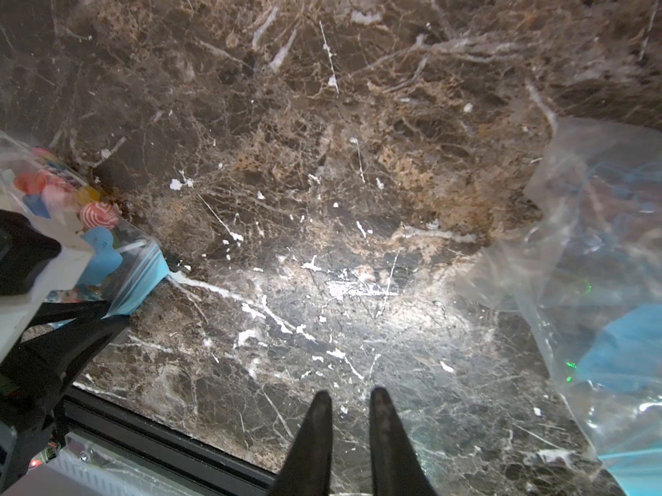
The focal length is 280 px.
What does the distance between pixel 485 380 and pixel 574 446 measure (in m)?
0.064

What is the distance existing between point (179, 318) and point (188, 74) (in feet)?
0.554

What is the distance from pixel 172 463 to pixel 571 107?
0.407m

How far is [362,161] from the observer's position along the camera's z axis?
6.27 inches

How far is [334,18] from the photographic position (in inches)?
5.76

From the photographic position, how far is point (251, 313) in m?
0.211

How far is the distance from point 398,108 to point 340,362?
157mm

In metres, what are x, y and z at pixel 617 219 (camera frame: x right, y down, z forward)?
(0.141, -0.013, 0.126)

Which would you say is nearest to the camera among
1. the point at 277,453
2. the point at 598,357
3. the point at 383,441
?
the point at 383,441

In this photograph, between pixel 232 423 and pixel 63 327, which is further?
pixel 232 423

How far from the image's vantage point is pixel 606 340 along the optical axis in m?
0.140

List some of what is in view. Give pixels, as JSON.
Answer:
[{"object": "empty clear bag", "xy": [642, 279]}]

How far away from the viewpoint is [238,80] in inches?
6.75

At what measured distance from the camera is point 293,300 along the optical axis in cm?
19.7

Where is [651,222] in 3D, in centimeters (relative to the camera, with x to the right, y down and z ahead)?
(15.4, -1.1, 12.2)

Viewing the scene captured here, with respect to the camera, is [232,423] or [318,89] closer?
[318,89]

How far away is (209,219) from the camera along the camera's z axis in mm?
203

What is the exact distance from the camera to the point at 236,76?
0.561 ft
